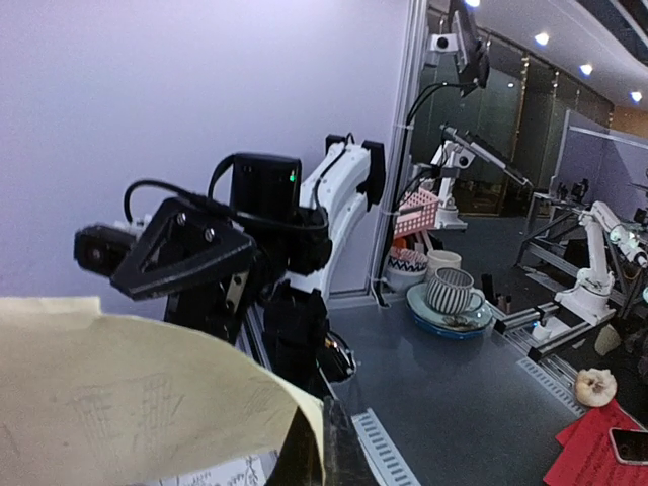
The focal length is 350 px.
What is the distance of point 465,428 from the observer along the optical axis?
1.406 ft

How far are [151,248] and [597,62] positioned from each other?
5233mm

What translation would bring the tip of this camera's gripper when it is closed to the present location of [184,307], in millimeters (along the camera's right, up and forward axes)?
(-98, 2, 138)

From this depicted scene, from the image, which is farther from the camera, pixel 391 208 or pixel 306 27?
pixel 391 208

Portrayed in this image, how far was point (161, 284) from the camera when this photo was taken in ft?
0.483

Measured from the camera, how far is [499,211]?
16.057ft

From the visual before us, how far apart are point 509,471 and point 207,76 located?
758 millimetres

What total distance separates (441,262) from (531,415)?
16.61 inches

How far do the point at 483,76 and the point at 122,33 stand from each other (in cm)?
58.1

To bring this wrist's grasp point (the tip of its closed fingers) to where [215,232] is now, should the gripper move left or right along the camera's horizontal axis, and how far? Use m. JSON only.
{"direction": "left", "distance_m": 0.060}

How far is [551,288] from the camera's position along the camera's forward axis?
2.661 metres

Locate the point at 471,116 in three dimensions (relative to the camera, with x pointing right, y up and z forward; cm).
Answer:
(170.3, 137.6, 349.6)

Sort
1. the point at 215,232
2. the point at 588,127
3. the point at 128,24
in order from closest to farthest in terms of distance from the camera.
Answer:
the point at 215,232 → the point at 128,24 → the point at 588,127

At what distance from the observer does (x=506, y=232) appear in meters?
4.108

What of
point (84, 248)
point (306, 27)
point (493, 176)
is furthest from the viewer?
point (493, 176)

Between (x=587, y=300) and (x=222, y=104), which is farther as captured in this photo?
(x=587, y=300)

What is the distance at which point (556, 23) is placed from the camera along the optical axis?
2.769 m

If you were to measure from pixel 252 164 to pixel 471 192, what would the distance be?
511.0cm

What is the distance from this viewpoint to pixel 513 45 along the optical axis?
10.782 ft

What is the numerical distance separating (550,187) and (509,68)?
5.408 ft

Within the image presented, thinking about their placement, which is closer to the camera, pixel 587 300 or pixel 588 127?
pixel 587 300

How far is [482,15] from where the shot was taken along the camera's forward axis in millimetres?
3106

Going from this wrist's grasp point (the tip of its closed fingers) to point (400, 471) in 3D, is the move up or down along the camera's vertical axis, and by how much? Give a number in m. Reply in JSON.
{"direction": "down", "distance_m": 0.242}

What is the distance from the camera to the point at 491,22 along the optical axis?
318.0 cm

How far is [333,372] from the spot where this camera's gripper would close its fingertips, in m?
0.469

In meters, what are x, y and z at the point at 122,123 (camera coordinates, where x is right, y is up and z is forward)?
(-0.333, 0.193, 0.491)

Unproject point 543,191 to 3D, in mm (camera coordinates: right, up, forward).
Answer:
(2287, 480, 3031)
